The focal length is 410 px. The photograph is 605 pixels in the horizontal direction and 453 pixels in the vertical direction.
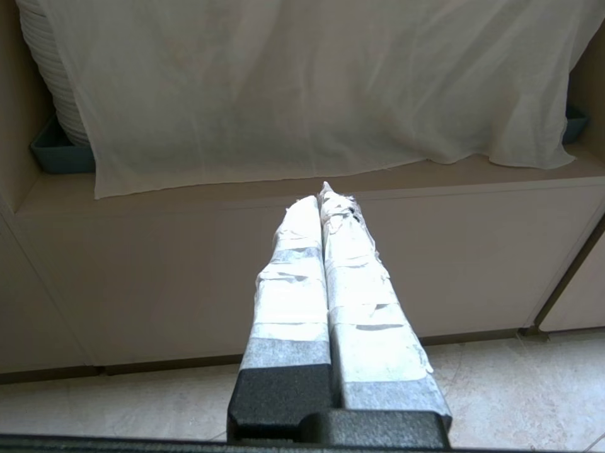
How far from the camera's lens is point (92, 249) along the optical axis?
0.555 meters

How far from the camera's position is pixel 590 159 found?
0.603 metres

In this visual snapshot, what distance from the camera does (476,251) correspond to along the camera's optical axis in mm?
646

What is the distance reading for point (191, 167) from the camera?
55.4 centimetres

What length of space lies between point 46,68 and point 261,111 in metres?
0.286

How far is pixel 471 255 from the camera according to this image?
65.1 centimetres

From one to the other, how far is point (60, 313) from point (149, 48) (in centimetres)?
43.9

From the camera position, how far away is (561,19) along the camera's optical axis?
51.0 centimetres

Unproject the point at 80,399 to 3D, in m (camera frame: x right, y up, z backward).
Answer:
(-0.419, -0.328, -0.736)

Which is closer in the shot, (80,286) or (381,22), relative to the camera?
(381,22)

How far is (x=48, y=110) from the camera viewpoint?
0.596m

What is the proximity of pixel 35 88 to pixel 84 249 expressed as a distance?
0.810ft

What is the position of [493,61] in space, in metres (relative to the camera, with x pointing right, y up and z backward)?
(0.250, 0.217, -0.539)

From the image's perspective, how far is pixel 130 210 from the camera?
52.2 centimetres

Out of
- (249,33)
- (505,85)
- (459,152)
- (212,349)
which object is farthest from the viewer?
(212,349)

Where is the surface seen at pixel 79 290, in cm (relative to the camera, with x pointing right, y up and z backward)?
(-34.4, -10.0, -60.2)

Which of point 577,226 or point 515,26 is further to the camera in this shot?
point 577,226

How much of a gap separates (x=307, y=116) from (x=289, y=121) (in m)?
0.026

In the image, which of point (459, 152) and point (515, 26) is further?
point (459, 152)

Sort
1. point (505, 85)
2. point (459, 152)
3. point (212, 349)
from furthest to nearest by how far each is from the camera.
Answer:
point (212, 349) → point (459, 152) → point (505, 85)

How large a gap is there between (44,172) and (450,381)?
778 millimetres

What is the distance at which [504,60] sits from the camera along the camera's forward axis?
0.536 m

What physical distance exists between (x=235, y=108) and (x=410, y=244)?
324mm
